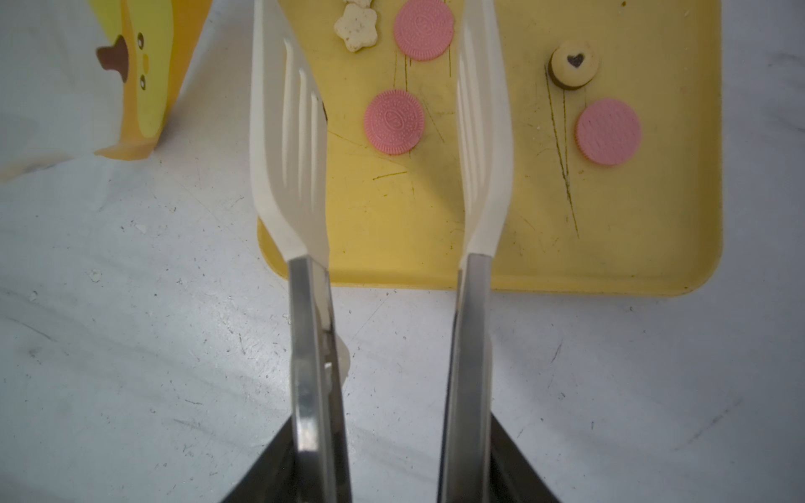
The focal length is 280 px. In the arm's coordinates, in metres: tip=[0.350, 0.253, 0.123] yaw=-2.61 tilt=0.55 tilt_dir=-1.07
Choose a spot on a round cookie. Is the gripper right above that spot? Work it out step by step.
Round cookie: at (574, 63)
Spot straight below the gripper: (390, 342)
Offset right in the picture ≈ 0.127 m
Offset up in the picture ≈ 0.183 m
Picture right, in the arm's axes = (cos(yaw), sin(yaw)) = (cos(-2.61), sin(-2.61)) = (-0.862, -0.507)
Picture up, in the arm's axes = (-sin(yaw), cos(yaw)) = (0.507, -0.862)
Move = offset right * picture right + offset up * picture up = 0.127 * (-0.862, -0.507) + 0.183 * (0.507, -0.862) = (-0.017, -0.222) m
Target = tip + move = (0.350, 0.253) + (-0.017, -0.222) = (0.333, 0.031) m
Distance to move = sqrt((-0.017)^2 + (-0.222)^2) = 0.223 m
Lined up (within 0.02 m)? 0.223 >= 0.02, so no
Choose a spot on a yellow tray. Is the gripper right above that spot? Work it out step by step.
Yellow tray: at (621, 231)
Spot straight below the gripper: (390, 342)
Offset right in the picture ≈ 0.162 m
Offset up in the picture ≈ 0.074 m
Picture right, in the arm's axes = (cos(yaw), sin(yaw)) = (cos(-2.61), sin(-2.61)) = (-0.862, -0.507)
Picture up, in the arm's axes = (-sin(yaw), cos(yaw)) = (0.507, -0.862)
Move = offset right * picture right + offset up * picture up = 0.162 * (-0.862, -0.507) + 0.074 * (0.507, -0.862) = (-0.102, -0.146) m
Target = tip + move = (0.350, 0.253) + (-0.102, -0.146) = (0.248, 0.107) m
Distance to move = sqrt((-0.102)^2 + (-0.146)^2) = 0.178 m
Lined up (within 0.02 m)? 0.178 >= 0.02, so no
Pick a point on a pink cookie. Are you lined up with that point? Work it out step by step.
Pink cookie: at (608, 126)
Spot straight below the gripper: (390, 342)
Offset right in the picture ≈ 0.151 m
Offset up in the picture ≈ 0.142 m
Picture right, in the arm's axes = (cos(yaw), sin(yaw)) = (cos(-2.61), sin(-2.61)) = (-0.862, -0.507)
Picture up, in the arm's axes = (-sin(yaw), cos(yaw)) = (0.507, -0.862)
Move = offset right * picture right + offset up * picture up = 0.151 * (-0.862, -0.507) + 0.142 * (0.507, -0.862) = (-0.058, -0.199) m
Target = tip + move = (0.350, 0.253) + (-0.058, -0.199) = (0.292, 0.054) m
Distance to move = sqrt((-0.058)^2 + (-0.199)^2) = 0.207 m
Lined up (within 0.02 m)? 0.207 >= 0.02, so no
